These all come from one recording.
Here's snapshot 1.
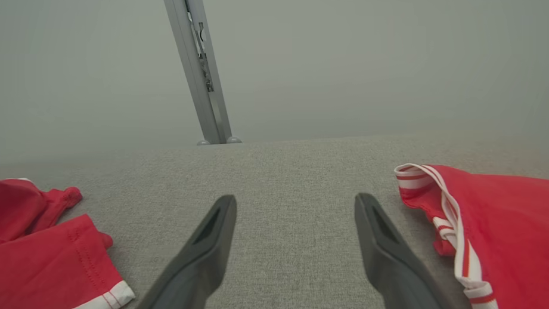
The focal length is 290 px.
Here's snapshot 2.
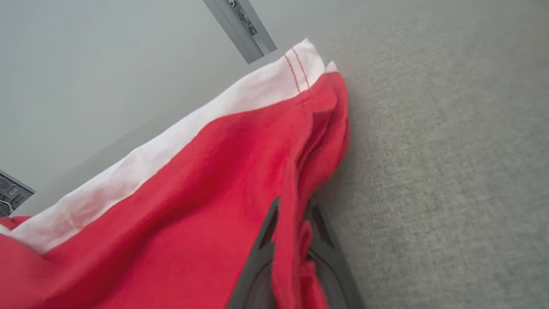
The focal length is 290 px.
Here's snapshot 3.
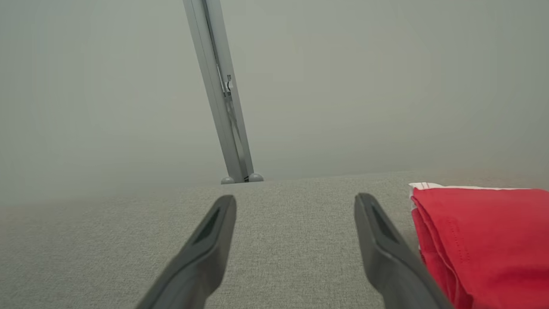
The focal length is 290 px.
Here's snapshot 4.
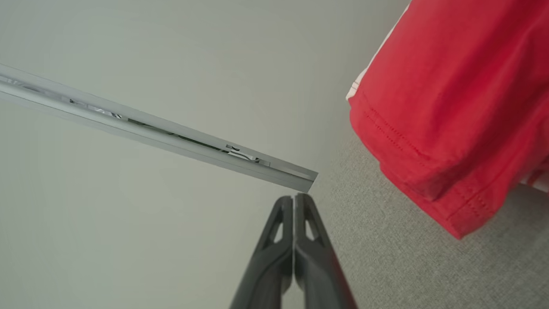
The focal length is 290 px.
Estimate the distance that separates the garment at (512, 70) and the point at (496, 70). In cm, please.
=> I get 1.1 centimeters.
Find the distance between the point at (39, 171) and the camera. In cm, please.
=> Roughly 76.0 centimeters from the viewpoint.
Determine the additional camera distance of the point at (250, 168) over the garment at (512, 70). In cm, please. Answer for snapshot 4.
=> 66.8 centimeters more distance.
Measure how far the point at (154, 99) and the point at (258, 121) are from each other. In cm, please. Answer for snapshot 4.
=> approx 23.9 centimeters
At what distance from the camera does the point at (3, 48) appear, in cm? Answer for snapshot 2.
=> Somewhere near 69.5 centimeters.
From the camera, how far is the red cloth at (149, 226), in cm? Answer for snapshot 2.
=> Looks like 14.7 centimeters.
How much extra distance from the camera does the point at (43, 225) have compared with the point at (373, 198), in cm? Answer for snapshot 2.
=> That's about 6.6 centimeters.
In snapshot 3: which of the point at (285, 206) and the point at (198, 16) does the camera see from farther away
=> The point at (198, 16) is further away.
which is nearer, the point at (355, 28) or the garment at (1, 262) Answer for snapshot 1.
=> The garment at (1, 262), I think.
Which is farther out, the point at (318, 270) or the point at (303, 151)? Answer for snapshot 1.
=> The point at (303, 151) is deeper.
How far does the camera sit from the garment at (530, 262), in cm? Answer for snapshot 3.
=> That's 17.1 centimeters.
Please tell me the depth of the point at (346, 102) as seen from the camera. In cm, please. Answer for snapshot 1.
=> Depth: 67.6 centimeters.
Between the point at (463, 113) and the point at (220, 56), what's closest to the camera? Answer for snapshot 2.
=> That would be the point at (463, 113).
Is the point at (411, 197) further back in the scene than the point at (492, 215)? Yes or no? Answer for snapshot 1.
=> yes
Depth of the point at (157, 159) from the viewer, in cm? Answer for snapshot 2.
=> The point at (157, 159) sits about 17.0 centimeters away.
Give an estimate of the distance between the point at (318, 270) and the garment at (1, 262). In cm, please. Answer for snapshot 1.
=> roughly 21.2 centimeters
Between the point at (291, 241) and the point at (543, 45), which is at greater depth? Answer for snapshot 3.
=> The point at (543, 45) is further away.
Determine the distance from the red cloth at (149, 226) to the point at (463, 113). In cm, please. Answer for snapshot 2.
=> It comes to 15.3 centimeters.
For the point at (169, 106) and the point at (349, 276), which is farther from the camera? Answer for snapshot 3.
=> My answer is the point at (169, 106).
